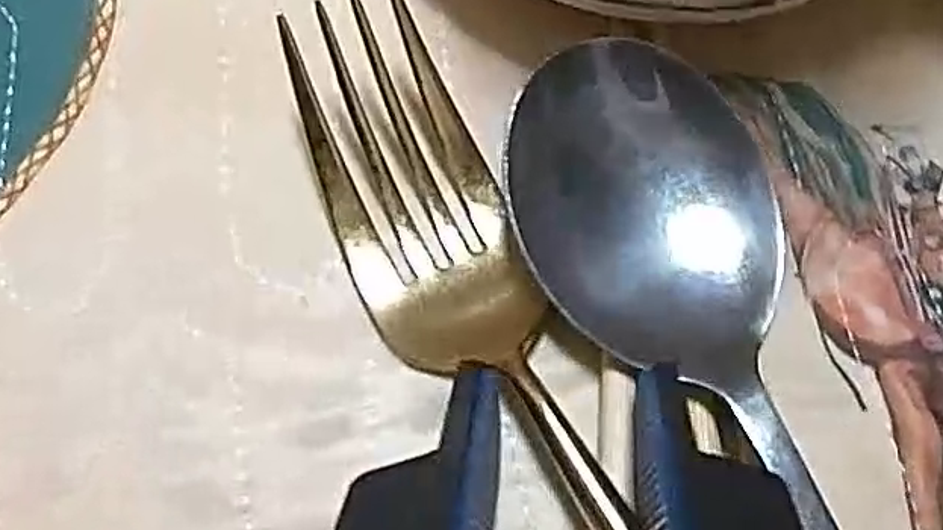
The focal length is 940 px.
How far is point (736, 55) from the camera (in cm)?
16.8
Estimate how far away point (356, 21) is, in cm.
15.9
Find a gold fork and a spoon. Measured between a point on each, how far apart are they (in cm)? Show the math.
Gold fork: at (448, 296), depth ≈ 13.6 cm
Spoon: at (642, 206), depth ≈ 13.1 cm
Offset in the image plane ≈ 3.1 cm
Depth offset = 13.6 - 13.1 = 0.5 cm
Distance = √(offset in the image plane² + depth offset²) = √(3.1² + 0.5²) = 3.1 cm
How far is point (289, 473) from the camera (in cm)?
11.9
